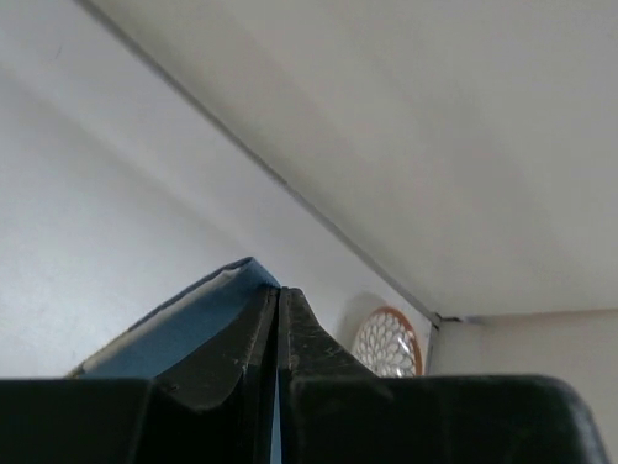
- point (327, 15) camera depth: 49 cm
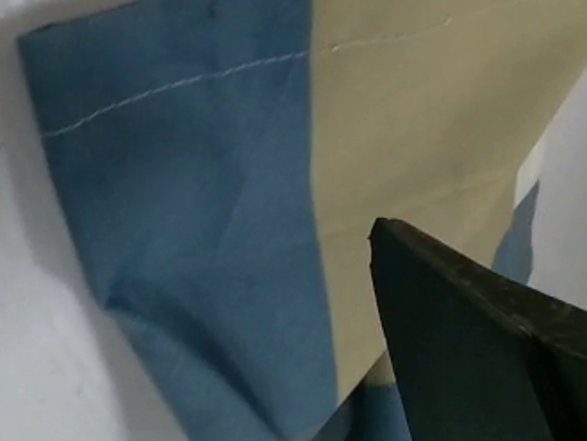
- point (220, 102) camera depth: 16 cm
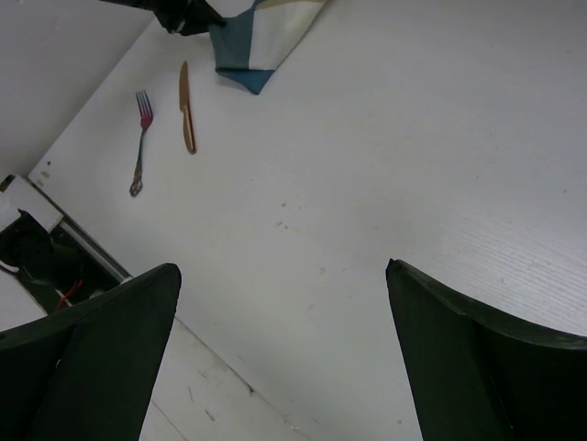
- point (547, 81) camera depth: 43 cm
